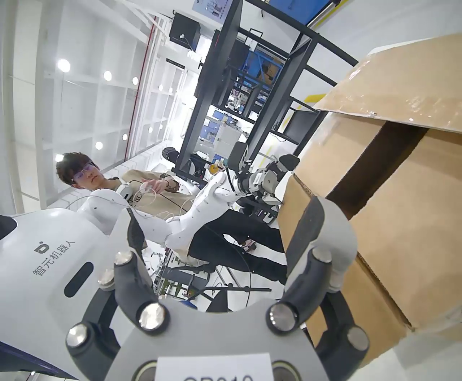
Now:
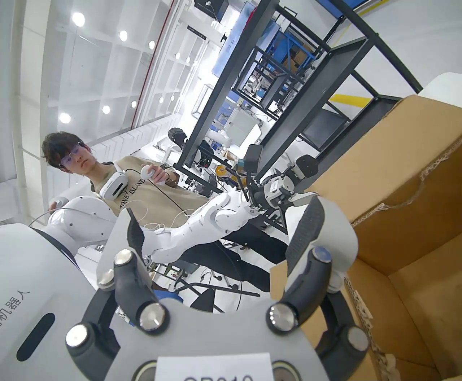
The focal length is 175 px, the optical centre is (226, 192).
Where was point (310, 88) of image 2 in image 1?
[278, 89]
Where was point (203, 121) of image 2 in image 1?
[192, 127]
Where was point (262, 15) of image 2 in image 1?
[226, 36]
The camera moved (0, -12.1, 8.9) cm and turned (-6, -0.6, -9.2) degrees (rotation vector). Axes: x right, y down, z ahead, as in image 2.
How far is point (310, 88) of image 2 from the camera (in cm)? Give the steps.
Match in image 1: (278, 89)
Lens distortion: too large to triangulate
Depth ≈ 71.5 cm
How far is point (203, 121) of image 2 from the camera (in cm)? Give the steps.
Match in image 1: (192, 127)
Lens distortion: small
Corrected for the turn = (192, 127) rotated by (6, 0.6, 9.2) degrees = (205, 101)
Disparity in y = 101 − 121 = -20 px
Pixels from centre = 101 − 192 = -91 px
Depth = (focal length × move down − pixels from centre × move ahead) / disparity = (175 × (-12.1) − (-91) × 8.9) / (-20) = (-2117.5 − (-809.9)) / (-20) = -1307.6 / (-20) = 65.4 cm
